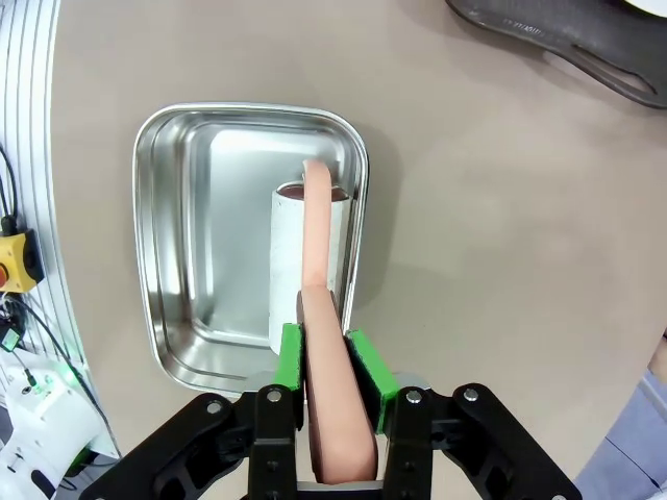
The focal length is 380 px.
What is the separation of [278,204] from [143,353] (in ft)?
0.68

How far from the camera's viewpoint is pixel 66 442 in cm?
45.1

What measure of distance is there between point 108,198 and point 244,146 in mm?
116

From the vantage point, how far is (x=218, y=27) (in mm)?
205

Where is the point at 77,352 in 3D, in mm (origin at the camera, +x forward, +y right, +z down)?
(492, -415, 156)

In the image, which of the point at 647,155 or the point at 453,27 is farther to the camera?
the point at 647,155

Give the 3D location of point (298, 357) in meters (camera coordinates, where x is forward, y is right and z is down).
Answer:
(0.126, -0.013, 0.035)

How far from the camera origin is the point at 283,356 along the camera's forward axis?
4.98 inches

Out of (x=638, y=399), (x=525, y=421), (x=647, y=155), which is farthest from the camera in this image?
(x=638, y=399)

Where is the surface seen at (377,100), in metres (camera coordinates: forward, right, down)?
(0.222, 0.026, -0.098)

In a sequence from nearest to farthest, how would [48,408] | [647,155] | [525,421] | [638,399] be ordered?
1. [647,155]
2. [525,421]
3. [48,408]
4. [638,399]

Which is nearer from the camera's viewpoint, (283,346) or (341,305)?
(283,346)

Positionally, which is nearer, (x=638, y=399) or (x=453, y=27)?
(x=453, y=27)

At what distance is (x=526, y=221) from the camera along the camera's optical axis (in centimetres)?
24.9

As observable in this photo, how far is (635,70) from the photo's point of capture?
0.634 ft

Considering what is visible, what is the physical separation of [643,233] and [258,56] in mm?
335

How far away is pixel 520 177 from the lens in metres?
0.24

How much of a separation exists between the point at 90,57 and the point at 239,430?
272 mm

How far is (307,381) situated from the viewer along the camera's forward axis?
12.6 cm

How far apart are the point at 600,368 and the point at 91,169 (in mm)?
490

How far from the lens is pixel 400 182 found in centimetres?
24.2

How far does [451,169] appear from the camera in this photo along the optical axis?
23.7cm

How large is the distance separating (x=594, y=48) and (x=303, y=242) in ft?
0.80
